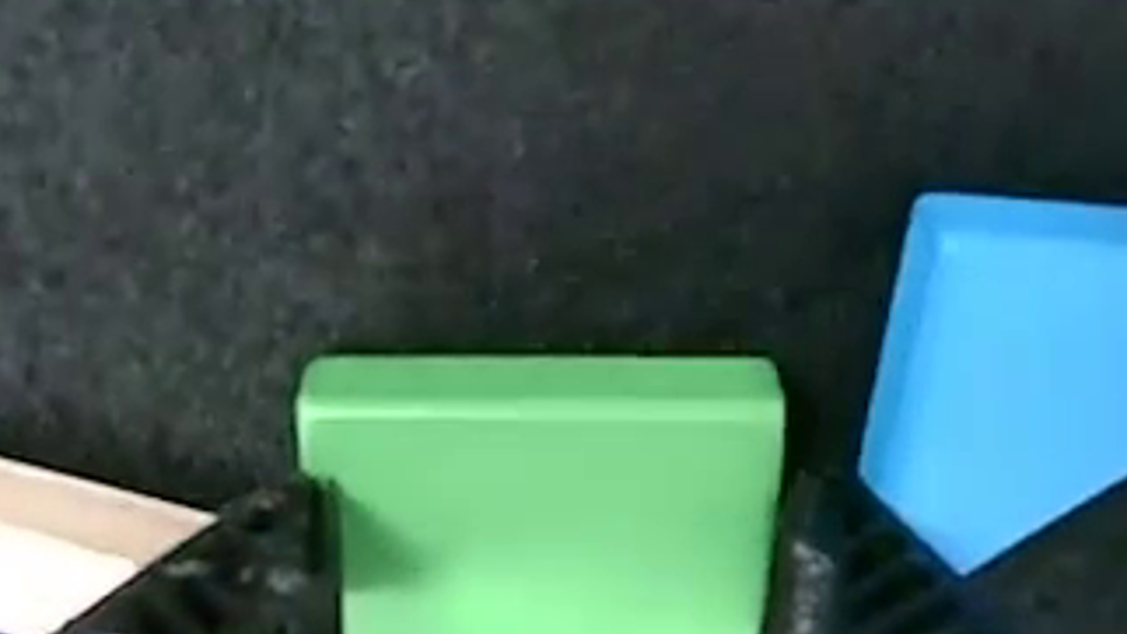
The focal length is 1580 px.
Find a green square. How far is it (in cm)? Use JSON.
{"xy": [551, 520], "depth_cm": 11.8}
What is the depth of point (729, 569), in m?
0.12
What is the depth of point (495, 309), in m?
0.12
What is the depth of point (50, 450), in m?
0.13
